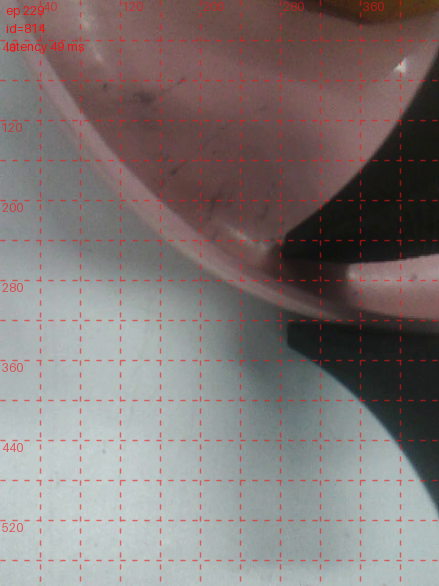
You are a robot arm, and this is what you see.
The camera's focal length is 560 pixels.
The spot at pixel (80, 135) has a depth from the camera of 123 mm.
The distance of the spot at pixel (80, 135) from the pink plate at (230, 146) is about 34 mm.
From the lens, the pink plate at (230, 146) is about 131 mm away.
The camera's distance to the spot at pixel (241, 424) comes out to 129 mm.
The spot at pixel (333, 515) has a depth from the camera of 133 mm.
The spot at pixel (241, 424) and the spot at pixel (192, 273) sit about 37 mm from each other.
